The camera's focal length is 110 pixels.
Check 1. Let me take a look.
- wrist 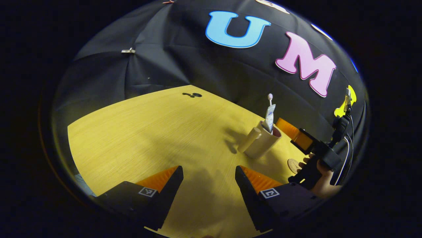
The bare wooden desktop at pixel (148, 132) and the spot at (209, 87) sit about 49.3 centimeters from each other.
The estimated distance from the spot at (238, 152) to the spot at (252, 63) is 45.4 centimeters.
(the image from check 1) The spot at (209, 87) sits 61.5 centimeters from the camera.
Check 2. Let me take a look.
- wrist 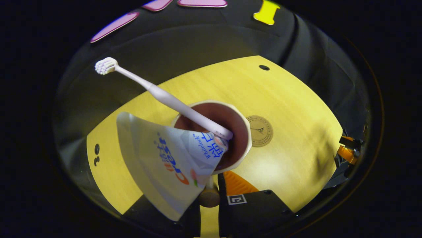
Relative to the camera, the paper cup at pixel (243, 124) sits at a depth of 9.6 centimeters.
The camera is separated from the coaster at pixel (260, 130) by 24.6 centimeters.
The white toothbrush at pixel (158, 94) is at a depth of 7.0 centimeters.
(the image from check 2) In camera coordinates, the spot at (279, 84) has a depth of 33.2 centimeters.
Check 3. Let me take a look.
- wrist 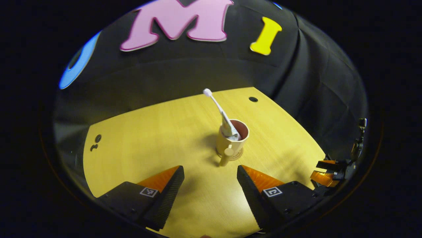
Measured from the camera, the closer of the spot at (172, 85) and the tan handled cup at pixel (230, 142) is the tan handled cup at pixel (230, 142).
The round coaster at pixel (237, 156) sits 30.1 centimeters from the camera.
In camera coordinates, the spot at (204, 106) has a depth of 46.9 centimeters.
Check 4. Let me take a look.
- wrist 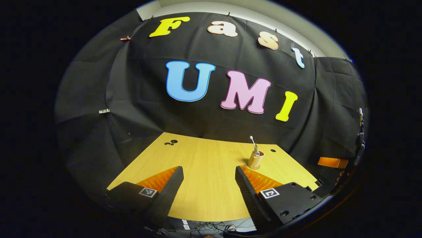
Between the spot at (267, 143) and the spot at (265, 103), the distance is 43.8 centimeters.
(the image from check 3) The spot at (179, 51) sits 27.9 centimeters from the camera.
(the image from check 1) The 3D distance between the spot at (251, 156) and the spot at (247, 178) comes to 18.3 centimeters.
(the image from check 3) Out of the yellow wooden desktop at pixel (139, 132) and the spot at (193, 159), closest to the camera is the spot at (193, 159).
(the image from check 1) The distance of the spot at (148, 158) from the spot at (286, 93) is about 62.0 centimeters.
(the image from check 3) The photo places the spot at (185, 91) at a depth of 47.2 centimeters.
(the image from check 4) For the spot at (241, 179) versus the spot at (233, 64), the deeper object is the spot at (233, 64).
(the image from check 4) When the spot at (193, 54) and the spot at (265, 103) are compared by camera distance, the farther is the spot at (265, 103).
